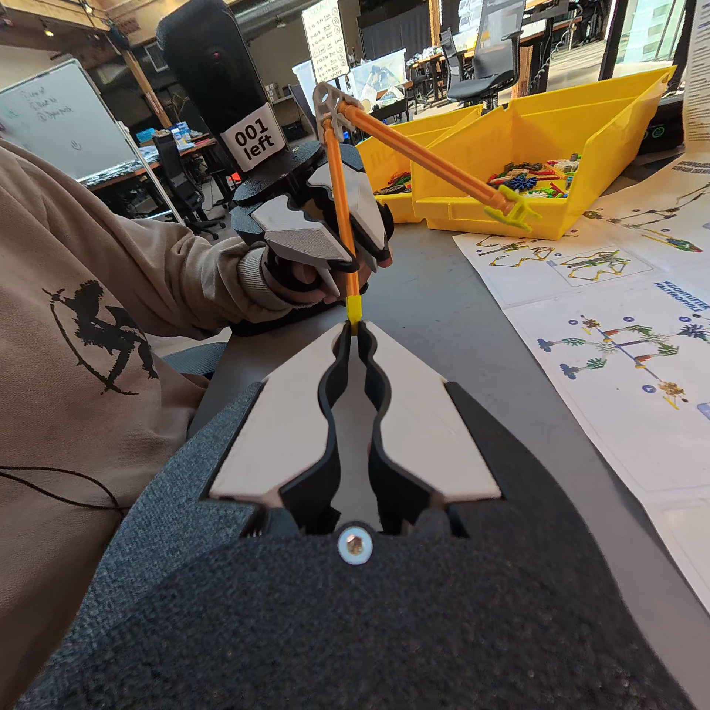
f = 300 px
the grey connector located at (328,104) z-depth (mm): 110
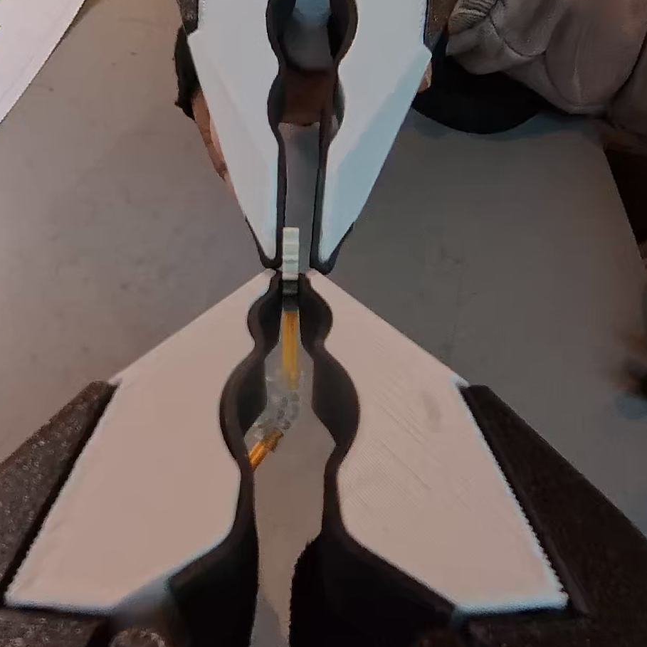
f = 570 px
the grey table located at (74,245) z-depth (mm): 219
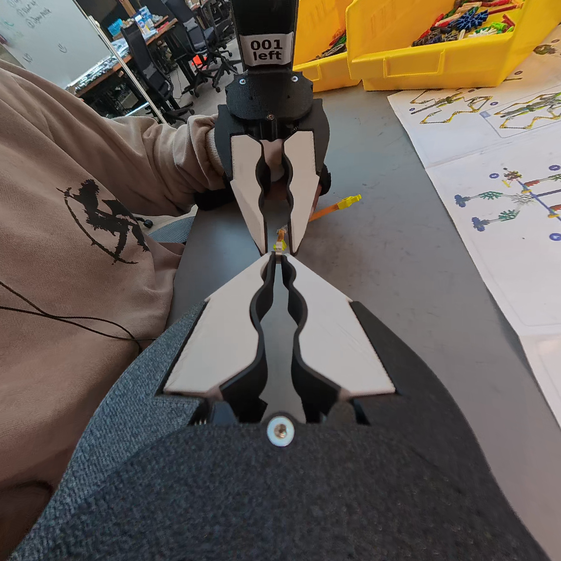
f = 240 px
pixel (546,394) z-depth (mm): 130
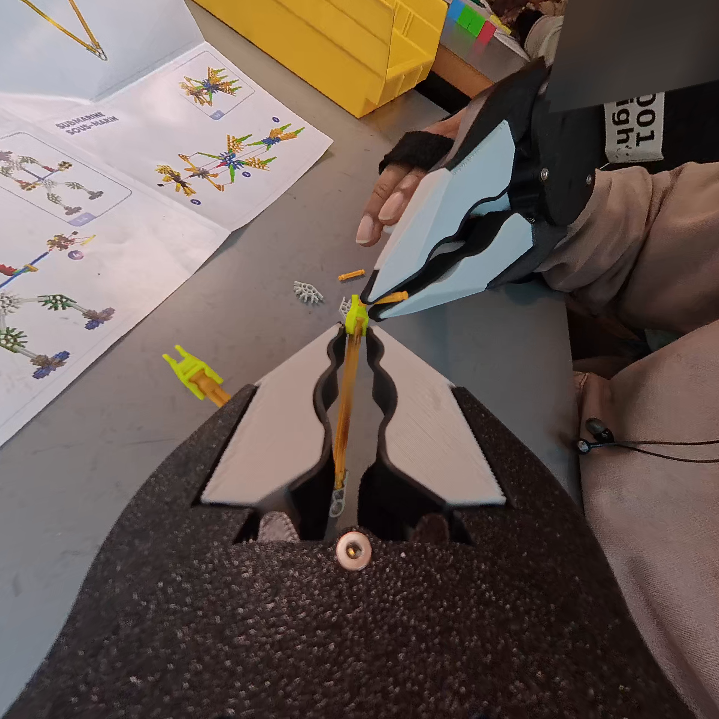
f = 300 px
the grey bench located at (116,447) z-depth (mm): 138
